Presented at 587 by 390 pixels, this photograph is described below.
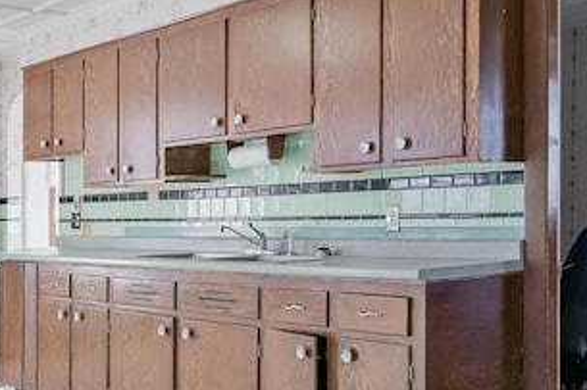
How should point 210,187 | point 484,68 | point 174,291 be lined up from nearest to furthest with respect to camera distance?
point 484,68, point 174,291, point 210,187

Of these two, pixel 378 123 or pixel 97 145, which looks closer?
pixel 378 123

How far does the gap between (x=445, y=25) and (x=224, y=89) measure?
1.30 m

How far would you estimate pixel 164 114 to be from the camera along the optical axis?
4.66 metres

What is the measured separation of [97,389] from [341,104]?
1.96 m

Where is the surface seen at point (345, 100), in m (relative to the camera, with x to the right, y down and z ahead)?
(0.21, -0.38, 3.71)

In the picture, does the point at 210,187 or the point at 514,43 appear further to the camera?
the point at 210,187

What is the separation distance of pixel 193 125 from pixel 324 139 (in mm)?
925

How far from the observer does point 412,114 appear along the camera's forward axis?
3469mm

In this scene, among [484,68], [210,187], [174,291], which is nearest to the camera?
[484,68]

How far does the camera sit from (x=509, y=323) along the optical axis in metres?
3.41

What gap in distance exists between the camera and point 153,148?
4.75 metres

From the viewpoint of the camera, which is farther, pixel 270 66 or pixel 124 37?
pixel 124 37

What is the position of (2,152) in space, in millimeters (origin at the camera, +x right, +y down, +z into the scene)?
(-2183, -320, 6633)

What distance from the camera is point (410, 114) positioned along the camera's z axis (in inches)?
137

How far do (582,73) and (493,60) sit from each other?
3.61 metres

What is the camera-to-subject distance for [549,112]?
3.42m

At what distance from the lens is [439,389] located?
10.2ft

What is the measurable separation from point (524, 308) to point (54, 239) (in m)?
3.68

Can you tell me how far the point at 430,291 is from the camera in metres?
3.08

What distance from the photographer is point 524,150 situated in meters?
3.44

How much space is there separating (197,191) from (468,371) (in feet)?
6.98

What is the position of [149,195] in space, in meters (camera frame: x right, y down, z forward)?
(-0.84, 0.00, 5.22)
